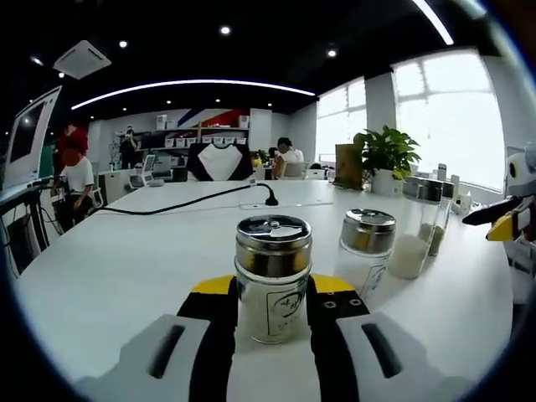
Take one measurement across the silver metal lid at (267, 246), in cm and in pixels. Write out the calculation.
Real size ~ 3.9 cm
Edge pixels: (236, 246), (311, 246)
Apparent size = 311 - 236 = 75 px
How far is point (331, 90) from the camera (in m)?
3.255
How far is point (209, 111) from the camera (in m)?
4.558
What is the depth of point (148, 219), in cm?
31.7
